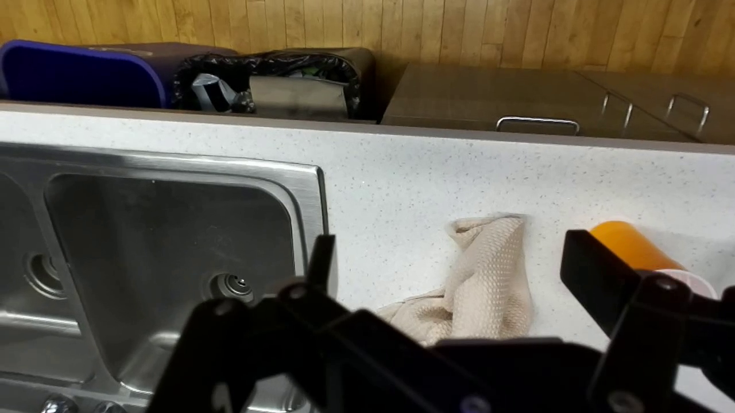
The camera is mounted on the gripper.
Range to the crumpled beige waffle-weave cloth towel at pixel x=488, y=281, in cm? Its depth is about 43 cm.
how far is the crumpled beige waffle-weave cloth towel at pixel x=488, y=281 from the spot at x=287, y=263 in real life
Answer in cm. Somewhere around 33 cm.
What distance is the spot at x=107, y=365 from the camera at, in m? It's about 0.73 m away.
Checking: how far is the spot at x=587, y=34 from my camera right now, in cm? Roughly 116 cm.
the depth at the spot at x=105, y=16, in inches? About 53 in.
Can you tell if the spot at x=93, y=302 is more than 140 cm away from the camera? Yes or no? No
